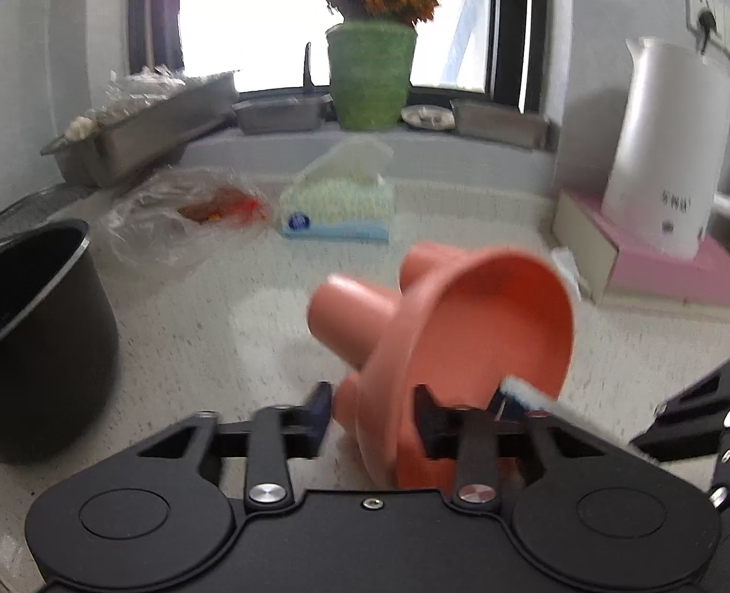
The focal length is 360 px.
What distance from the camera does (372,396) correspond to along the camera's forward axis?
4.21 inches

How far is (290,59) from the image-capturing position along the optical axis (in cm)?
58.0

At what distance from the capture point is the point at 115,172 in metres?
0.371

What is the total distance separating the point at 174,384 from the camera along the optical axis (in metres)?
0.241

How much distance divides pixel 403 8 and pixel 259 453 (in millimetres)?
491

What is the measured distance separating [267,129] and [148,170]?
18.9 centimetres

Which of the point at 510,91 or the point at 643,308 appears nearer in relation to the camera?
the point at 643,308

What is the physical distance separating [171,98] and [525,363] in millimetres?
530

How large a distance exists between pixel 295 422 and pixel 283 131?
1.539 feet

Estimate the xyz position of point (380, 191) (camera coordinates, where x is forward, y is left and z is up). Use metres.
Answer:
(0.404, -0.017, 0.123)

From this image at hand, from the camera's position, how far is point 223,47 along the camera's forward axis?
567mm

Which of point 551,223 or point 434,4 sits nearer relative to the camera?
point 434,4

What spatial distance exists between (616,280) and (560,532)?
0.336 meters

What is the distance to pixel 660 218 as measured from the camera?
275mm

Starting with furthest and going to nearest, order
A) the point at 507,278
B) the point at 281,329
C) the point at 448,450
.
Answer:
the point at 281,329 > the point at 507,278 > the point at 448,450

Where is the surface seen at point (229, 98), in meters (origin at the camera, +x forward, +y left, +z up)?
(0.517, 0.235, 0.342)

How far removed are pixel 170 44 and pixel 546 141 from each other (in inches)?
29.18

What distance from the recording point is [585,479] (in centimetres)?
5.5

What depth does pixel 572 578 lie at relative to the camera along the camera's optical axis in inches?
1.29

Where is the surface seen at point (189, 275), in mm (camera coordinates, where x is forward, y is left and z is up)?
(364, 195, 24)

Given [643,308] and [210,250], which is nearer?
[643,308]

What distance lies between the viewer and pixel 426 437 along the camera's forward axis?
9.6cm

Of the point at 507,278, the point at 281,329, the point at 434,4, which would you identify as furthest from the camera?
the point at 434,4
